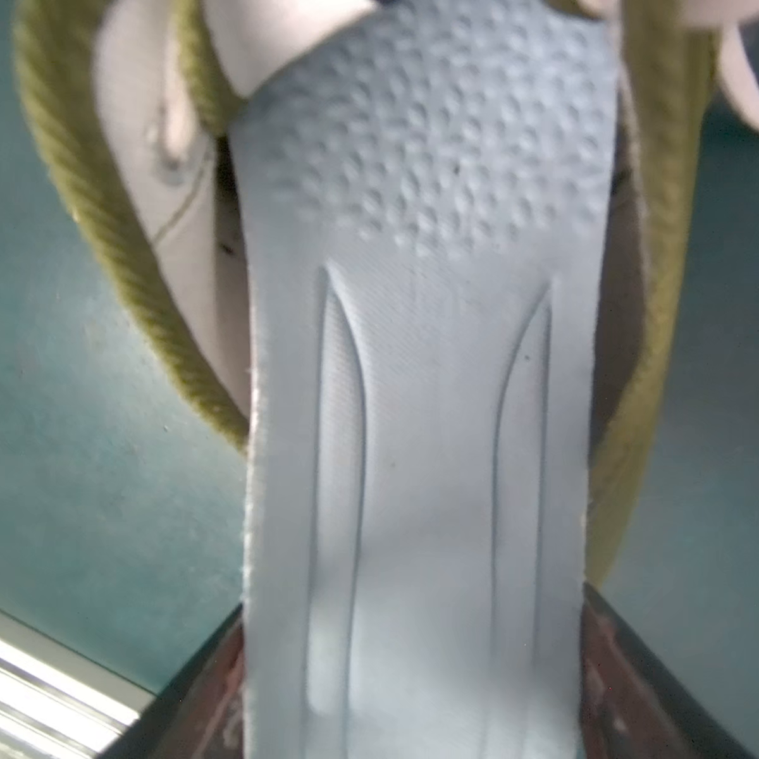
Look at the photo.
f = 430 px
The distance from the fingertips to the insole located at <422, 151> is 9cm.
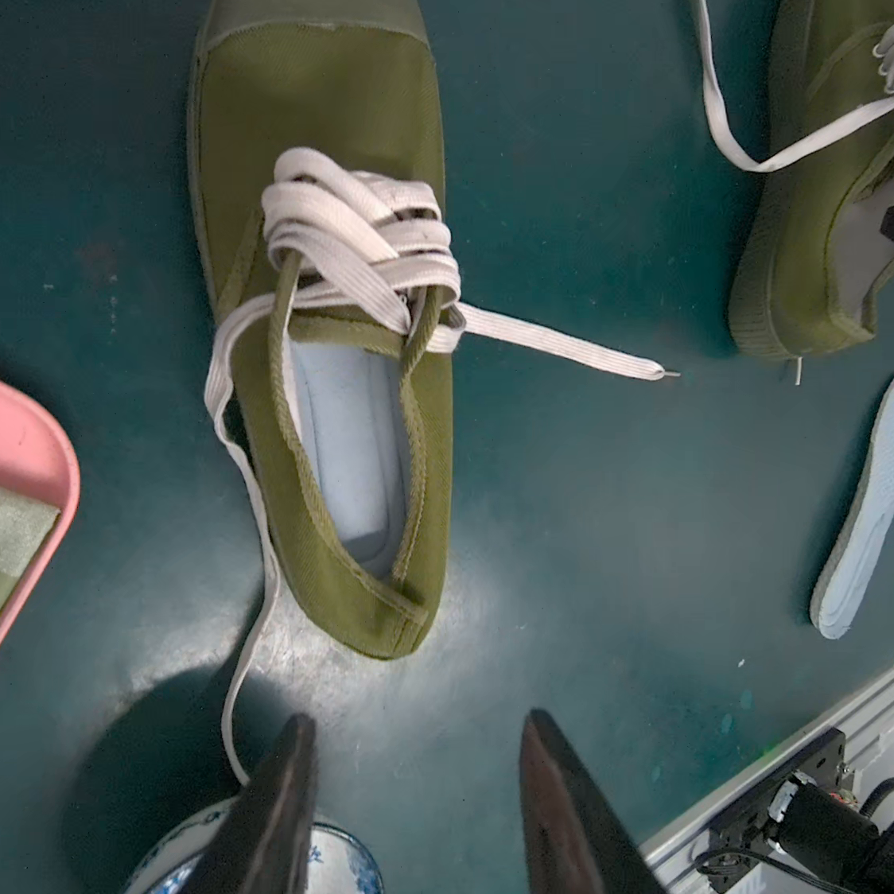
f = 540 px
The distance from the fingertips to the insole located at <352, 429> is 15cm.
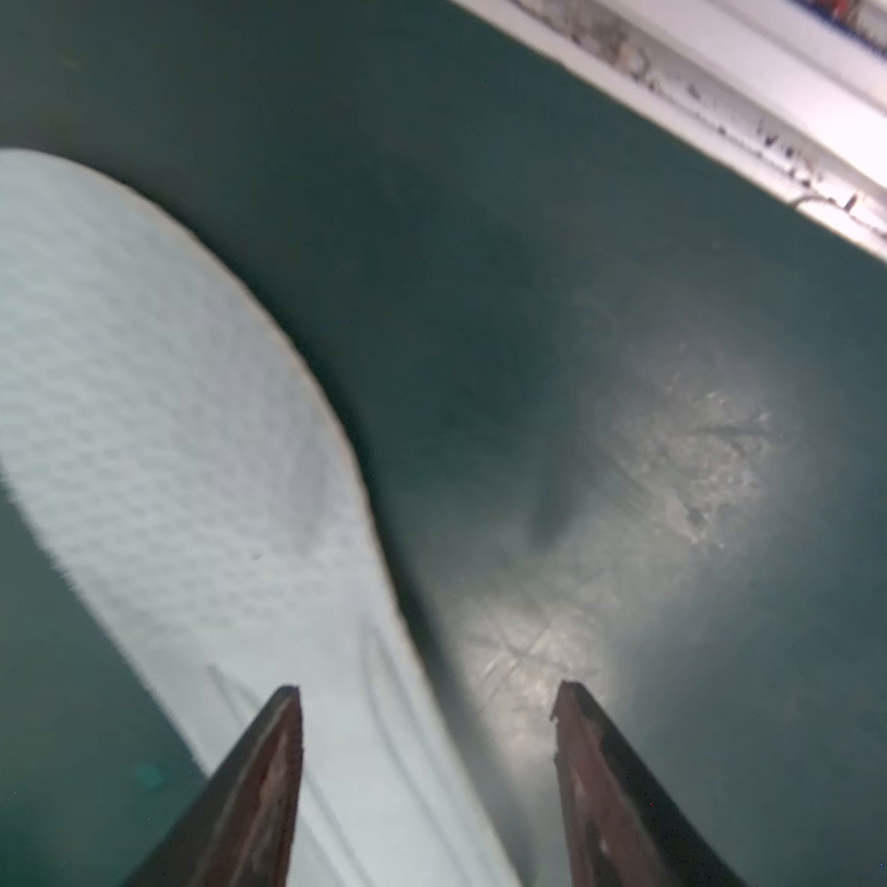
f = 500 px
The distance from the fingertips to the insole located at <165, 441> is 9cm.
